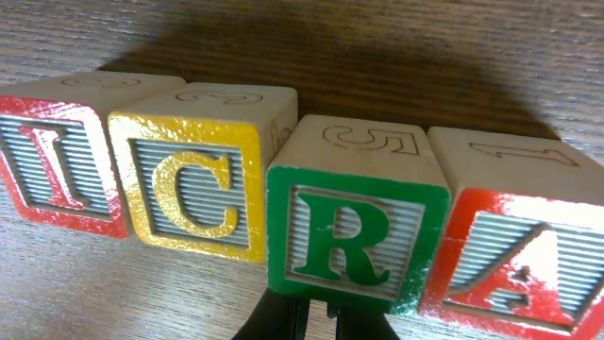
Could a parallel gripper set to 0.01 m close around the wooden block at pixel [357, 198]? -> No
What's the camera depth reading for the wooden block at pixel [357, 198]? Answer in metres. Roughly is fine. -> 0.05 m
